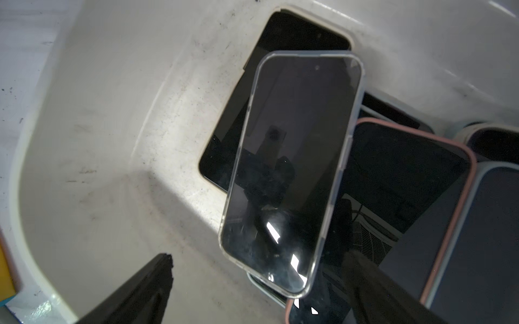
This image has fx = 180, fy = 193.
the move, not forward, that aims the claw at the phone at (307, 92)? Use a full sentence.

Aligning the claw with the phone at (307, 92) in the gripper frame takes 37mm right and 69mm up.

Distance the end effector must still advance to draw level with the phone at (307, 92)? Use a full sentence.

Counting only the direction the gripper points, the phone at (307, 92) is ahead of the jaw tips by 83mm.

